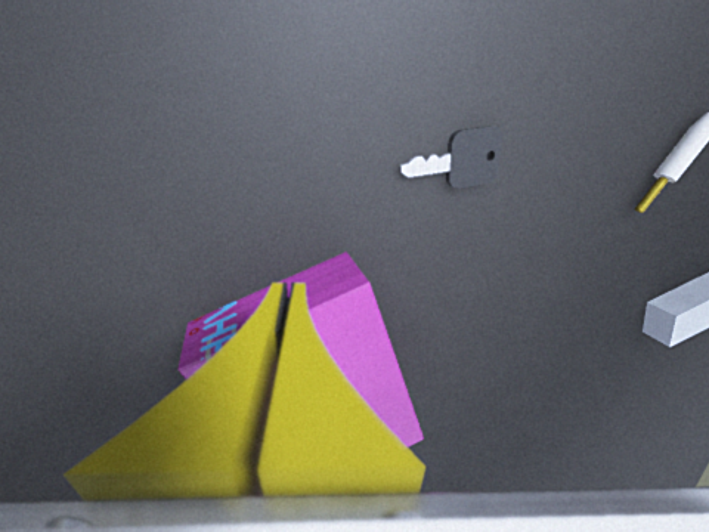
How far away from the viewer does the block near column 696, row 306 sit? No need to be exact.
Depth: 21 cm.
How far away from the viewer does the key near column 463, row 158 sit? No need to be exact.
Depth: 14 cm.
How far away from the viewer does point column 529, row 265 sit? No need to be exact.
Depth: 18 cm.
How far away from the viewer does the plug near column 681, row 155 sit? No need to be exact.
Depth: 17 cm.
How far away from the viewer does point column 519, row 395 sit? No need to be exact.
Depth: 23 cm.
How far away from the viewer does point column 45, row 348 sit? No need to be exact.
Depth: 12 cm.
